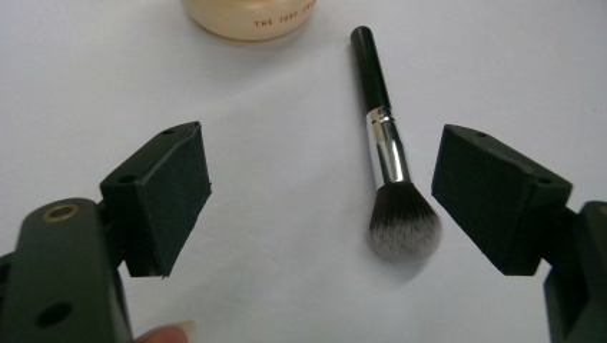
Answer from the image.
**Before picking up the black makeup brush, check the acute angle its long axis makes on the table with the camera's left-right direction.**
About 87 deg

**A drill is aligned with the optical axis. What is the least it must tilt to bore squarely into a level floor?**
About 28 deg

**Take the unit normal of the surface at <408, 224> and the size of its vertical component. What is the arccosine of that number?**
About 12 deg

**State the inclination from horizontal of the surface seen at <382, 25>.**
About 0 deg

